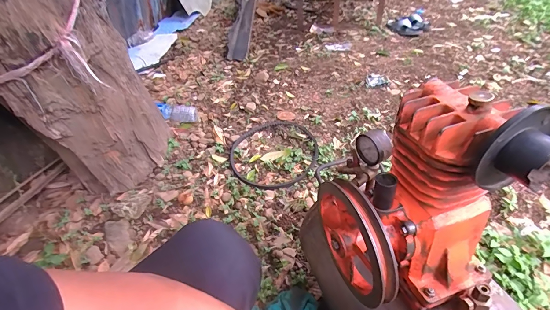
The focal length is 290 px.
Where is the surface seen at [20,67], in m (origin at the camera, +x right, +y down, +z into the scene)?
(-0.519, -0.179, 0.598)

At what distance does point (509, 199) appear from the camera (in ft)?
2.665

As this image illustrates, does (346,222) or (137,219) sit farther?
(137,219)

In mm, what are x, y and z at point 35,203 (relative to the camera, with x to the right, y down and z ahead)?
(-733, 148, 896)

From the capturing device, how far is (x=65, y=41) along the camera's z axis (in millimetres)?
625

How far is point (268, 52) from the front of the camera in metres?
1.847

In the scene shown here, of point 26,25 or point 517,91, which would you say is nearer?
point 26,25

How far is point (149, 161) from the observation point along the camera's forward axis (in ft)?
3.067

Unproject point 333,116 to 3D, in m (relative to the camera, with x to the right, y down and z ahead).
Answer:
(0.249, -0.161, 1.240)

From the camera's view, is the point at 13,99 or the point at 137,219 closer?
the point at 13,99

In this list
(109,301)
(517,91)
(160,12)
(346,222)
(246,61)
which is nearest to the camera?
(109,301)

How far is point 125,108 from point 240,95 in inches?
26.01

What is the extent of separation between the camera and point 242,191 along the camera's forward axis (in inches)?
36.17

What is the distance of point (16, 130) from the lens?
892 millimetres

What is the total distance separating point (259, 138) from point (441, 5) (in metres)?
2.161

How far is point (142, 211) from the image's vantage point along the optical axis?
33.05 inches

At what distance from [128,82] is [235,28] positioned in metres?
1.353

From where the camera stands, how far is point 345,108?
50.45 inches

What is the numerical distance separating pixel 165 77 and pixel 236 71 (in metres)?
0.376

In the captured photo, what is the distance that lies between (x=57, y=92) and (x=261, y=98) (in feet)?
2.713

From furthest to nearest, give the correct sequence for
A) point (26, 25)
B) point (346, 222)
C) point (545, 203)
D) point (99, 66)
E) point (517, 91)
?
point (517, 91)
point (545, 203)
point (99, 66)
point (26, 25)
point (346, 222)

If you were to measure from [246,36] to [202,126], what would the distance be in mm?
1062

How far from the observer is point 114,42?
0.792 metres
